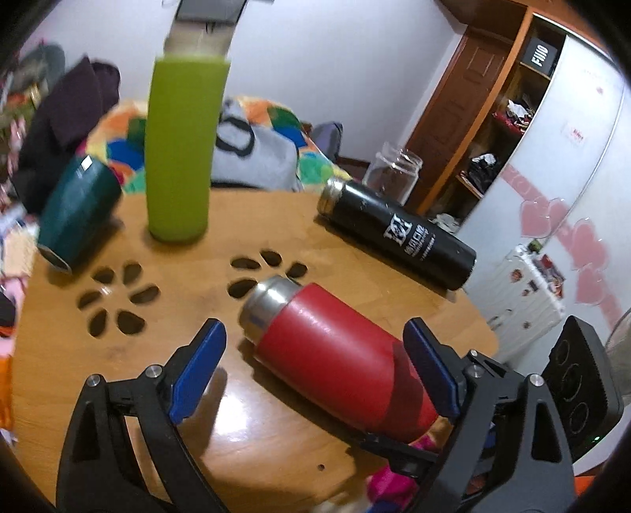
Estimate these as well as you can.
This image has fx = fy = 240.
Who's farther from the camera here, the spot at [433, 439] or the spot at [265, 435]?

the spot at [433, 439]

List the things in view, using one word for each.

Table, flask, bottle, tumbler, jar, gripper, bag, cabinet, door, wall

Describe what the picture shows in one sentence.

A gripper reaches toward a red flask lying on a wooden table with paw-print cutouts, with other bottles nearby and a cluttered bedroom-like room behind.

closer to camera: the spot at [436, 233] or the spot at [377, 144]?

the spot at [436, 233]

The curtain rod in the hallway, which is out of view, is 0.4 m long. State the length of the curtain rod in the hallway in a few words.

0.4 m

Is distance camera to the black flask located at [398, 233] smaller than 4 inches? Yes or no?

no

Along the viewing direction, how far away is the green bottle located at [182, 150]? I need it in inches.

5.9 inches

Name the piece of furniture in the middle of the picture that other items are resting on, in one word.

Table

